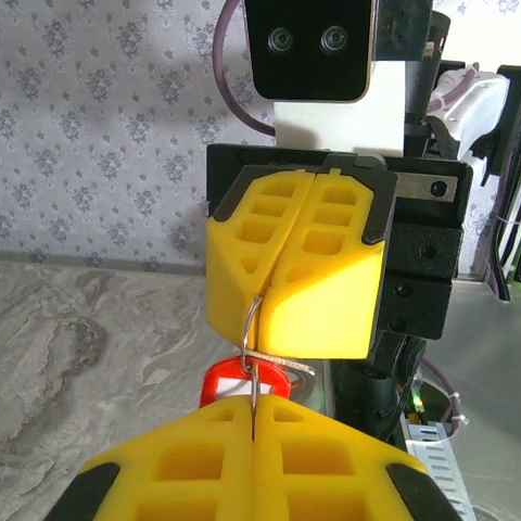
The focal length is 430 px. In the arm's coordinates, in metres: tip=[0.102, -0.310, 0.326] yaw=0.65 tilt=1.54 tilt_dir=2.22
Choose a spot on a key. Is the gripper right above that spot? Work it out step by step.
Key: pixel (279, 363)
Spot straight below the gripper: below the image
Error right in the image: about 0.007 m
Error up in the image: about 0.014 m
Image right, in the arm's axes = (cos(yaw), sin(yaw)) = (cos(0.65), sin(0.65)) = (0.796, 0.605)
Image up, in the arm's axes = (-sin(yaw), cos(yaw)) = (-0.605, 0.796)
Move = error right * image right + error up * image up = 0.007 * (0.796, 0.605) + 0.014 * (-0.605, 0.796) = (-0.003, 0.015) m
New position = tip + move = (0.102, -0.310) + (-0.003, 0.015) = (0.099, -0.295) m
Length of the move = sqrt((-0.003)^2 + 0.015^2) = 0.015 m
Lined up (within 0.02 m)? 0.015 < 0.02, so yes
